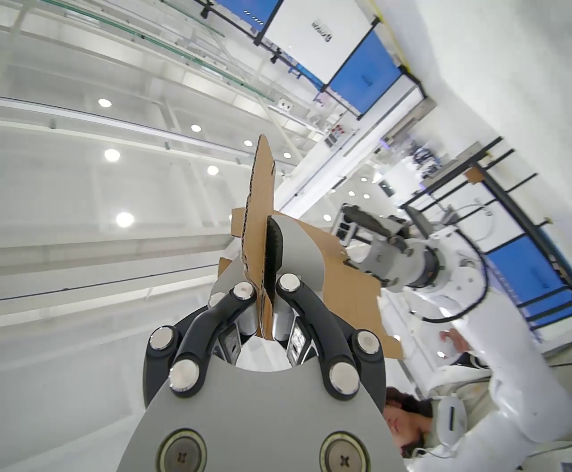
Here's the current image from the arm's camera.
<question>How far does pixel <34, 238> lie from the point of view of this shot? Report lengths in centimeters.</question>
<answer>303.5</answer>
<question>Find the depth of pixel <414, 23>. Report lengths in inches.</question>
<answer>71.5</answer>
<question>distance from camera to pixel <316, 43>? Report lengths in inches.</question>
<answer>104.6</answer>
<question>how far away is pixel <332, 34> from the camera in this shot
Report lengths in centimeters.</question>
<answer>260.8</answer>
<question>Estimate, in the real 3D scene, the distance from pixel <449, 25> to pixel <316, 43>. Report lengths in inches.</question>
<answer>127.3</answer>
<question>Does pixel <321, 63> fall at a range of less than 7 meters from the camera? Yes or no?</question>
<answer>Yes.</answer>
